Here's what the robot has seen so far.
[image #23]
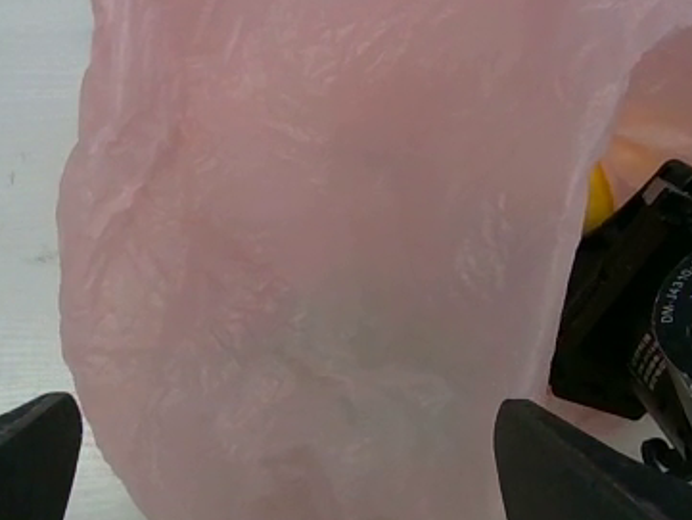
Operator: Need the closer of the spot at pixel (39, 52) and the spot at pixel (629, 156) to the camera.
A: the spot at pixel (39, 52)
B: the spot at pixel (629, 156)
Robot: B: the spot at pixel (629, 156)
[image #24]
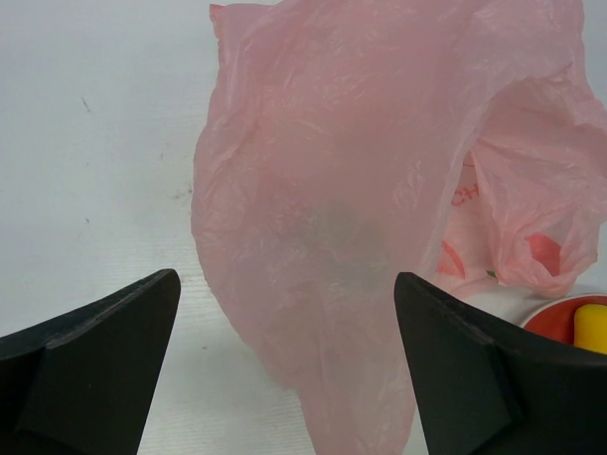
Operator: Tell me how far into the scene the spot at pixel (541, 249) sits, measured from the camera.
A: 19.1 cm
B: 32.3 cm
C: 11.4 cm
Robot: B: 32.3 cm
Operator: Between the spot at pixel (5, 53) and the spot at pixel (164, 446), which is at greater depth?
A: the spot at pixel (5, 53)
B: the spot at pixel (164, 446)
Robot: A: the spot at pixel (5, 53)
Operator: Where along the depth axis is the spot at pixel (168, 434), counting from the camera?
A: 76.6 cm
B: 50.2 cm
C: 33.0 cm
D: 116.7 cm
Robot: C: 33.0 cm
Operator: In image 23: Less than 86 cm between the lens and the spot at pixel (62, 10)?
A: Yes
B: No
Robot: A: Yes
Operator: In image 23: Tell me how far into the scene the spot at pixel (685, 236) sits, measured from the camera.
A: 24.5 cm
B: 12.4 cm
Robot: A: 24.5 cm
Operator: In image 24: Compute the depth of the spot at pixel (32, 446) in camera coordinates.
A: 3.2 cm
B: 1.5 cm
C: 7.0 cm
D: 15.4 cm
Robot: C: 7.0 cm
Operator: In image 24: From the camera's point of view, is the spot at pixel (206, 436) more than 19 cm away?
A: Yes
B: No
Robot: A: Yes
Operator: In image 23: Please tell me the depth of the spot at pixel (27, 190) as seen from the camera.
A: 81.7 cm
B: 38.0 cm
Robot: B: 38.0 cm
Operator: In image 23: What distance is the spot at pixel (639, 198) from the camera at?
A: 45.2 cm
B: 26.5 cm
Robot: B: 26.5 cm
